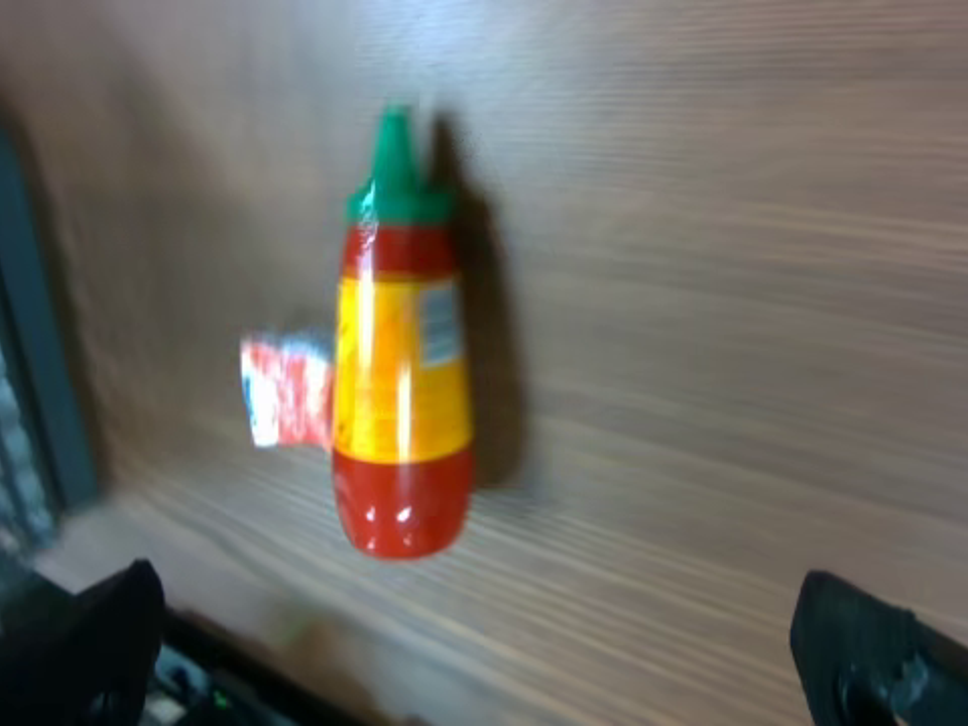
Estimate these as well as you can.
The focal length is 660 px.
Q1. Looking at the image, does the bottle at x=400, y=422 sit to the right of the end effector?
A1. no

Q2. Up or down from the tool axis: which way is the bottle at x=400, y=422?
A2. down

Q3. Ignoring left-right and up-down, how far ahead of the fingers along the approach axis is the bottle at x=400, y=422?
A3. 6.1 in

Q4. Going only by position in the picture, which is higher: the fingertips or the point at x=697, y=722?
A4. the fingertips

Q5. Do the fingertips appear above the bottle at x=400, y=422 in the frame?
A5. no

